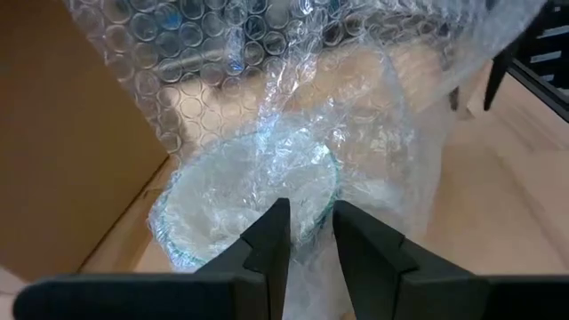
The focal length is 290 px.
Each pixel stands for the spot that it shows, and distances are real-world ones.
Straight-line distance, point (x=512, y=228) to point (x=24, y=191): 14.1 inches.
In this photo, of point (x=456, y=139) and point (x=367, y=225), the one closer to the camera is point (x=367, y=225).
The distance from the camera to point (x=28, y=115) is 8.6 inches.
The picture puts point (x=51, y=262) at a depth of 9.8 inches.
